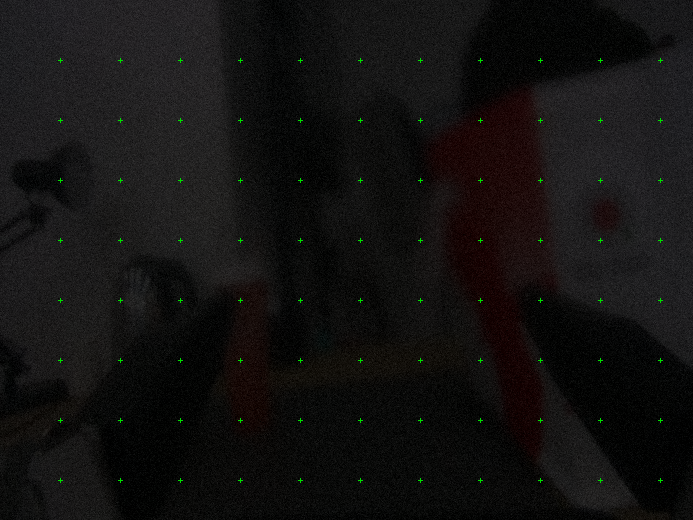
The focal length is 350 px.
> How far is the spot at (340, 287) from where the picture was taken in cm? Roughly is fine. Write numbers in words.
Two hundred ten centimetres.
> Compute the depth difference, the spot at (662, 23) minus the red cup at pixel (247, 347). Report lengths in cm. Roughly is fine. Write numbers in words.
Two hundred sixteen centimetres.
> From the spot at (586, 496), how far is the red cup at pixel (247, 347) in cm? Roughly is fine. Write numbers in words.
Forty-two centimetres.
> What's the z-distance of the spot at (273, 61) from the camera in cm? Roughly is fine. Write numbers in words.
One hundred two centimetres.
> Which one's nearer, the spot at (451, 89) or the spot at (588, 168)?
The spot at (588, 168).
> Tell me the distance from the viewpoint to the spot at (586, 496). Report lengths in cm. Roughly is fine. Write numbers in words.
Thirty centimetres.
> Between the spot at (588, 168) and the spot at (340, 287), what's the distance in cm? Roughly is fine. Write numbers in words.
One hundred eighty-two centimetres.
